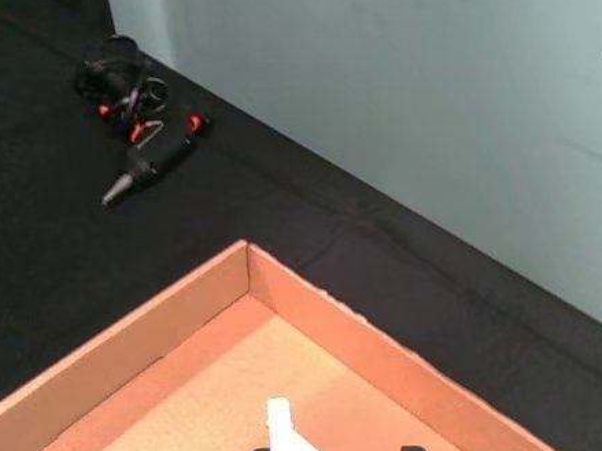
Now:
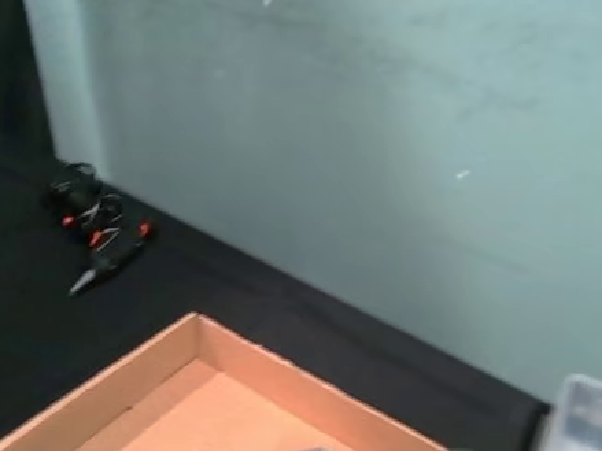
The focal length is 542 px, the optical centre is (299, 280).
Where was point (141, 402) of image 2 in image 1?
[177, 350]
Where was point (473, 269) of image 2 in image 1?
[600, 184]
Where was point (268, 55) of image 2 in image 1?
out of view
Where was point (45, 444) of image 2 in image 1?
[52, 408]
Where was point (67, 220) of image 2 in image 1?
[103, 108]
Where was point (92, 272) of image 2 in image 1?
[129, 177]
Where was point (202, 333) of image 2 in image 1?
[254, 267]
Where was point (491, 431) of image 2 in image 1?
out of view
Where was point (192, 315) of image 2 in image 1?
[242, 245]
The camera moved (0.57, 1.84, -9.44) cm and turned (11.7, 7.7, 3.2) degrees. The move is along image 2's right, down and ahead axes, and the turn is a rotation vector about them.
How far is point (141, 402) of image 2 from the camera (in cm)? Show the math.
Match in image 1: (177, 350)
Lens distortion: small
Without the rotation = (177, 350) rotated by (-11.7, -7.7, -3.2) degrees = (97, 483)
Disparity in y = 483 - 402 = 81 px
Pixels from centre = 483 - 280 = 203 px
Depth = (focal length · move down - pixels from centre · move ahead) / disparity = (542 · 1.84 - 203 · (-9.44)) / 81 = (997.28 - (-1916.32)) / 81 = 2913.6 / 81 = 36.0 cm
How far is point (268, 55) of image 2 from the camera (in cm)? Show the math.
Match in image 1: out of view, so can't triangulate
Depth ≈ 74.6 cm
